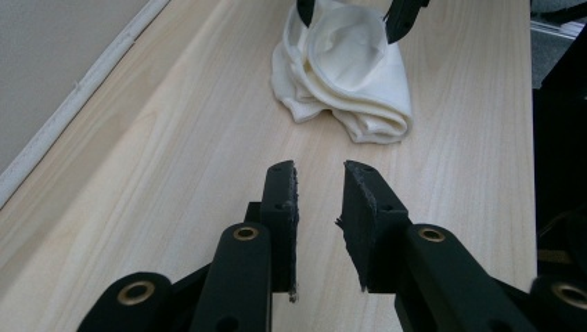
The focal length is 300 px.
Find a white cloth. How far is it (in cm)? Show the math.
Location: (339, 72)
Endpoints: (273, 67), (405, 74)
Size in the image = √((405 - 273)² + (74 - 67)²) = 132 px
True size ≈ 8.7 cm
Distance = focal length × true size / size in the image = 300 × 8.7 / 132 = 19.8 cm
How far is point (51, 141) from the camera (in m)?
0.178
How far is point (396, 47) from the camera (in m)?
0.191
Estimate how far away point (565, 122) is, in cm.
31.1
